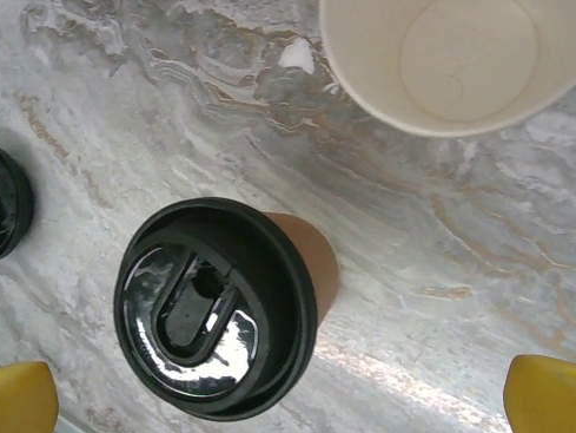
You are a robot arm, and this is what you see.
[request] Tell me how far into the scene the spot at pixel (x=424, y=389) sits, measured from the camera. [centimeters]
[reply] 24
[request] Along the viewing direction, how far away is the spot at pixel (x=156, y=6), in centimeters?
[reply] 29
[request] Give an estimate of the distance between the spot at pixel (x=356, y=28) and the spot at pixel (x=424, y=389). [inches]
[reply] 7
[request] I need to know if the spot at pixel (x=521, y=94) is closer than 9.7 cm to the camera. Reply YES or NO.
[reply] NO
